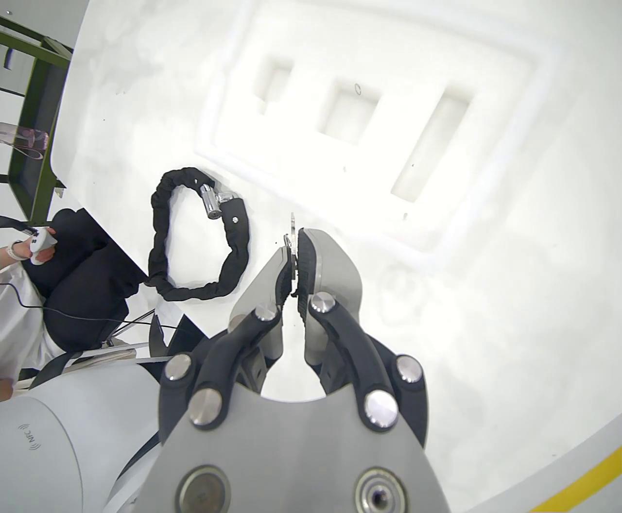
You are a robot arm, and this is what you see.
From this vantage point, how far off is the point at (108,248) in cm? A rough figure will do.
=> 62
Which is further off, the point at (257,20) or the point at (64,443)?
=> point at (64,443)
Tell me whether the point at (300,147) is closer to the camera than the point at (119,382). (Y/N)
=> Y
